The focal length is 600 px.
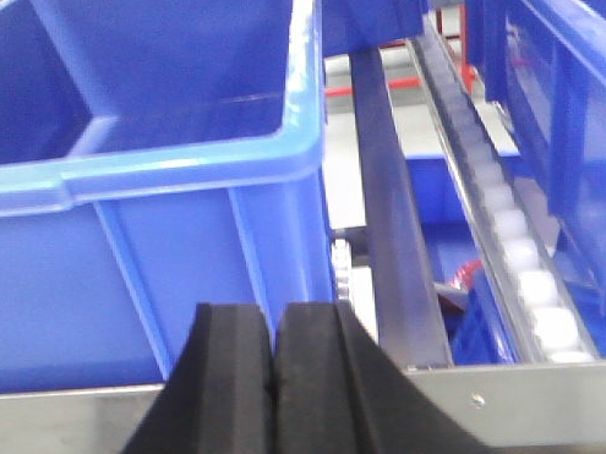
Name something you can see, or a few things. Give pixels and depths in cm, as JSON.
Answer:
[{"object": "steel shelf rail", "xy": [26, 424], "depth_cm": 38.6}, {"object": "big blue bin", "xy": [87, 227], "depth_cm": 30.5}]

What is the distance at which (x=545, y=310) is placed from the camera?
1.327 ft

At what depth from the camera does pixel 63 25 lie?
0.68m

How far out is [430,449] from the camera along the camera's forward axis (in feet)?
0.24

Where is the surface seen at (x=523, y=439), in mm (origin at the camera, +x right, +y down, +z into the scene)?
(128, 124, 374)

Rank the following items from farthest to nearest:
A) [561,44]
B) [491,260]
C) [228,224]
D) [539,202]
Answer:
[539,202]
[491,260]
[561,44]
[228,224]

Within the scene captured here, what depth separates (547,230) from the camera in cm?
49.1

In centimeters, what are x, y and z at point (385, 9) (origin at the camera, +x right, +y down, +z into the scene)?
(9.7, -25.9, 70.6)

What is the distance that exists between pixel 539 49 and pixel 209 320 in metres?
0.40

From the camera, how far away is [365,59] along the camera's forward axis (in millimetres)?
723

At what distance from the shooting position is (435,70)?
71.2 centimetres

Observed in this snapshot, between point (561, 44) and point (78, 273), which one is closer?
point (78, 273)

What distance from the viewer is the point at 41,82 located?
2.202ft

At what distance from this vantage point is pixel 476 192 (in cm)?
52.1

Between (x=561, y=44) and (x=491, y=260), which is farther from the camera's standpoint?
(x=491, y=260)

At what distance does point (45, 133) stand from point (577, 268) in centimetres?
55.7

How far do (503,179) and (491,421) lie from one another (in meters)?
0.23

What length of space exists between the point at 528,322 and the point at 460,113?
0.941 feet
